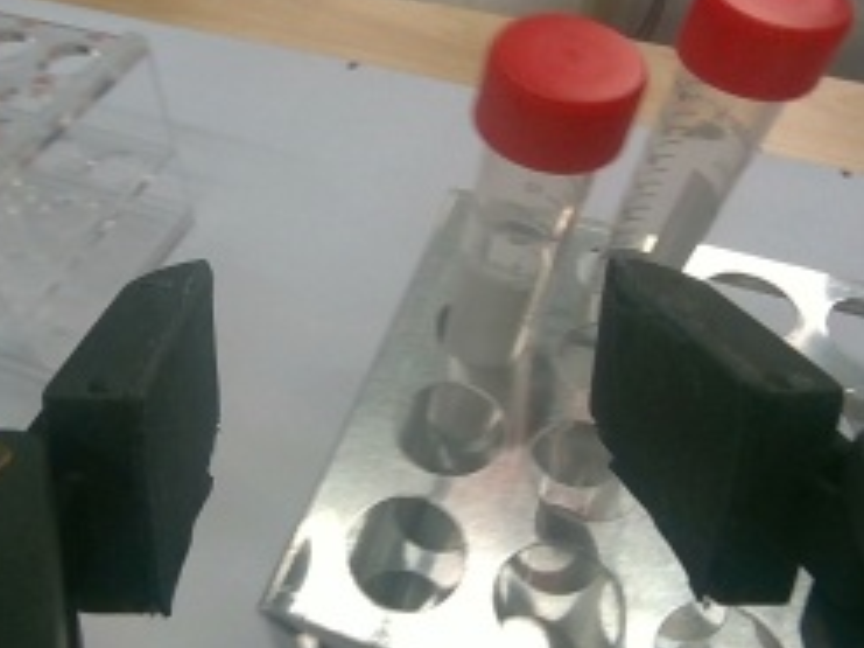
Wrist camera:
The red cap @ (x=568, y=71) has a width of 0.019 m.
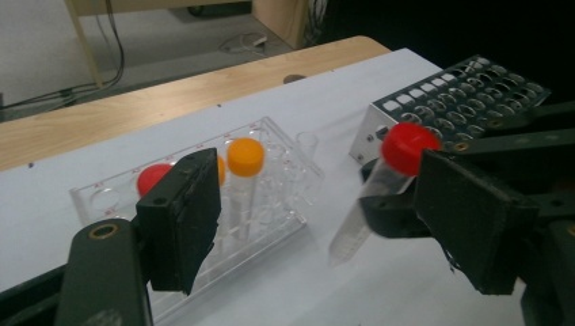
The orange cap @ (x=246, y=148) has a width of 0.019 m.
